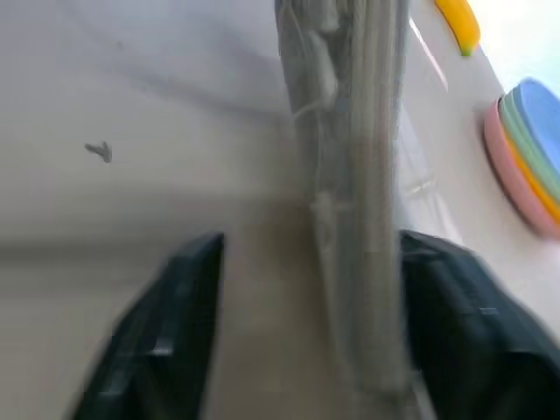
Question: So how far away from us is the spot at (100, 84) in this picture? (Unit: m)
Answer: Close to 0.127 m.

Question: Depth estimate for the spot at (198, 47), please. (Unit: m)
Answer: It's roughly 0.165 m from the lens.

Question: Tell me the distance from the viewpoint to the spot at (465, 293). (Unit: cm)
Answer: Estimated at 6.4 cm.

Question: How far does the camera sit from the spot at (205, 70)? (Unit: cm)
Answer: Roughly 16.1 cm.

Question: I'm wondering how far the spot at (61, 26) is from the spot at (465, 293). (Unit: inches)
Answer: My estimate is 6.1 in.

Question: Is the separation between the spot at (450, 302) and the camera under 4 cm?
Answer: no

